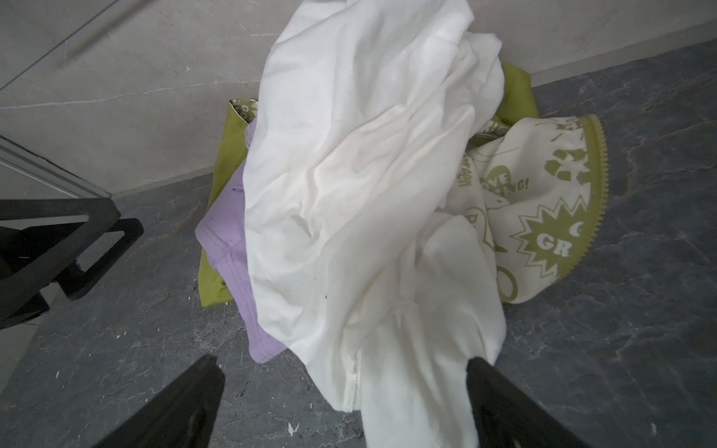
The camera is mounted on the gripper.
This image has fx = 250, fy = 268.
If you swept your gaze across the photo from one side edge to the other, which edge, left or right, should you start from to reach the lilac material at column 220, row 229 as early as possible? left
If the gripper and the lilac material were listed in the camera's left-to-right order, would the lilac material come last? no
